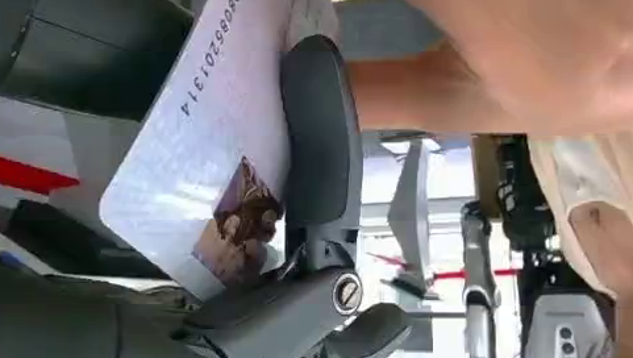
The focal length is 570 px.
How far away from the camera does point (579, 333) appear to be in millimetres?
1586

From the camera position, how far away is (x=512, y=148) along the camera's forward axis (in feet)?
6.158

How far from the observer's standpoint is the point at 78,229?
3.107 ft

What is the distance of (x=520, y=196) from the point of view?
71.79 inches

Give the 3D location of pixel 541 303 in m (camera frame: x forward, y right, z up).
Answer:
(1.673, 0.650, -0.361)

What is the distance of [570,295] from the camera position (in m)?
1.625

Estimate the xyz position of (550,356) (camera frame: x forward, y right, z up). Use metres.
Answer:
(1.623, 0.657, -0.499)

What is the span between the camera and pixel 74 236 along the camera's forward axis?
0.929 m

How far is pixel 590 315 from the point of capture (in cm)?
158.2

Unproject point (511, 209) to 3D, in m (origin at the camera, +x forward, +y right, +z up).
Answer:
(1.757, 0.590, -0.095)

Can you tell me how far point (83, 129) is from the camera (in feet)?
3.333

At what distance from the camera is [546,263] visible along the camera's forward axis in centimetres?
180.0
